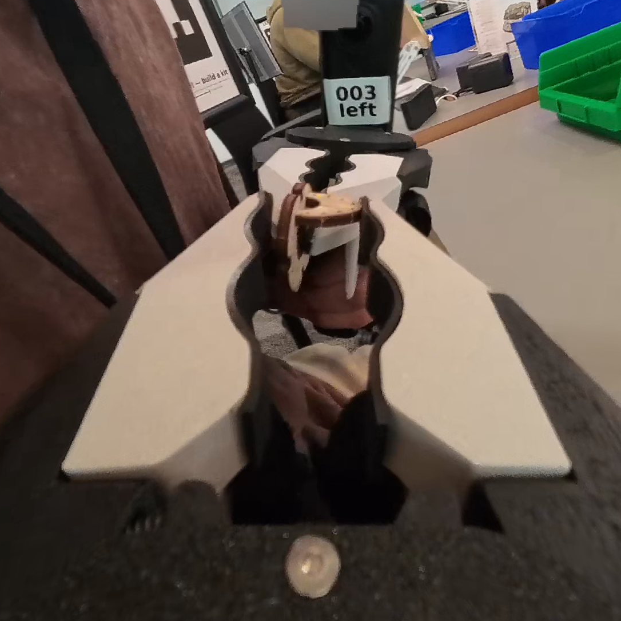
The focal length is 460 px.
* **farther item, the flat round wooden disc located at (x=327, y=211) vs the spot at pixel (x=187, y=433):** The flat round wooden disc located at (x=327, y=211).
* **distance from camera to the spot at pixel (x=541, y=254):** 41.2 centimeters.
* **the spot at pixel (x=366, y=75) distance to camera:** 24.8 centimeters.
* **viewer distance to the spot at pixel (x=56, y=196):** 15.1 centimeters.
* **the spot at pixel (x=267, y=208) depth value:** 12.5 centimeters.
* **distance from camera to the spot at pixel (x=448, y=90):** 107.5 centimeters.
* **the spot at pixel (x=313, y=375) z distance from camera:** 38.5 centimeters.
